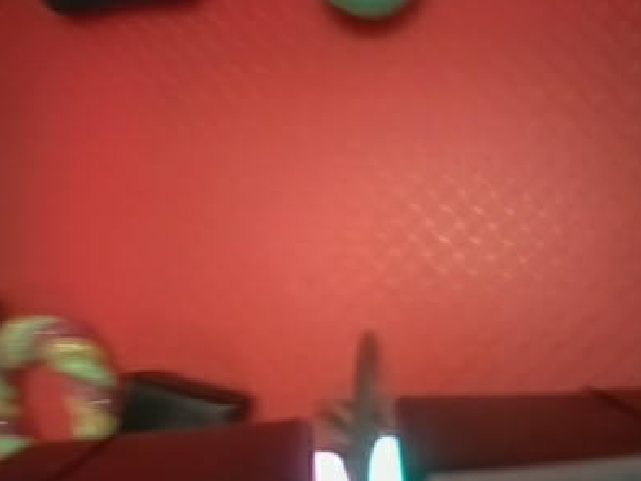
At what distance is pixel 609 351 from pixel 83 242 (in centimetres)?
22.4

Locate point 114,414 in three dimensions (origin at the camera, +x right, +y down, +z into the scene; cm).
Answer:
(-8.6, 7.3, 22.4)

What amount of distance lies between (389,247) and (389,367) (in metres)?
0.05

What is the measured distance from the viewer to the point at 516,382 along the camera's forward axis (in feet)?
0.65

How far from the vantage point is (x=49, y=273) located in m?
0.25

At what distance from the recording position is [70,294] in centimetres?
24.3

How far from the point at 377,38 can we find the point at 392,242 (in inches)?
3.33

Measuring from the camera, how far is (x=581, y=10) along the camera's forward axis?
0.21 meters

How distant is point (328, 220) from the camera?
221mm

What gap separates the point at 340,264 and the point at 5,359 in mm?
156

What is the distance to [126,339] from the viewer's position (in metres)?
0.23

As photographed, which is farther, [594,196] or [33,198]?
[33,198]

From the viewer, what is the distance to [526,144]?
0.21m

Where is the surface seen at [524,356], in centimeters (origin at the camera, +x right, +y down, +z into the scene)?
(7.7, 4.4, 19.8)

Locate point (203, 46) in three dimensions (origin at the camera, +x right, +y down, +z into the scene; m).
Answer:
(-0.051, -0.085, 0.241)

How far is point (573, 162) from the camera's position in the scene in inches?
7.92

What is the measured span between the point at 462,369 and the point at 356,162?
3.64 inches

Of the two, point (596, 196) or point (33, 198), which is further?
point (33, 198)

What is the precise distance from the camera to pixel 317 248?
0.22 meters

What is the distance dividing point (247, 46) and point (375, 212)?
0.09 m
